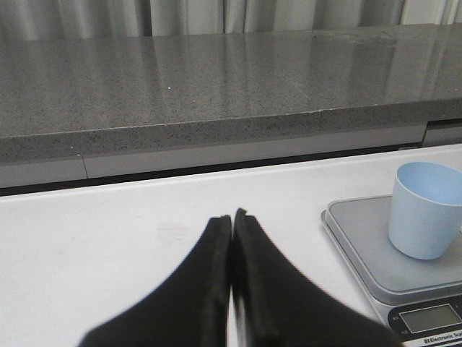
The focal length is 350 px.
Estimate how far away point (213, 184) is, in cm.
55.6
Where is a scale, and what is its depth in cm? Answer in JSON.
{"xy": [414, 294], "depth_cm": 34.7}
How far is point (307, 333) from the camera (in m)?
0.059
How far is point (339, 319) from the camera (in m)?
0.063
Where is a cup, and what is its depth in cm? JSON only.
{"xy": [426, 212], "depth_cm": 33.6}
